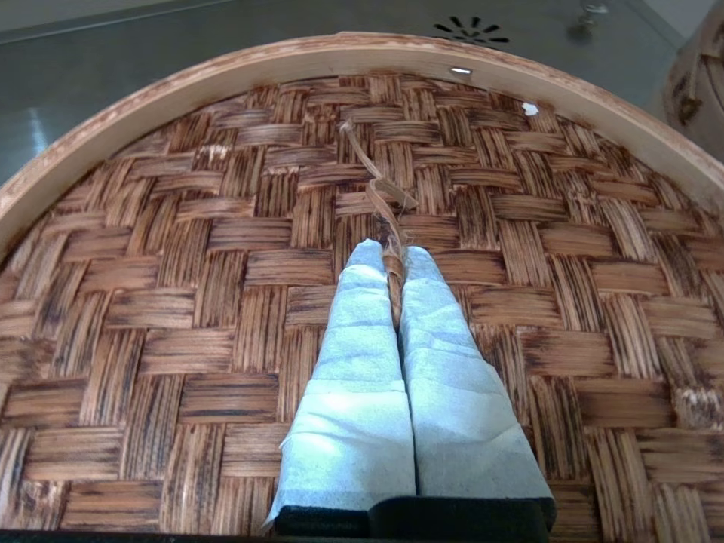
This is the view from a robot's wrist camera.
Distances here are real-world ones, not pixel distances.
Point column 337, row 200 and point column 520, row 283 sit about 2.6 inches from each other.
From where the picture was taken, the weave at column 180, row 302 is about 5.5 inches away.
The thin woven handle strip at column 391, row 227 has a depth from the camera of 6.1 inches.
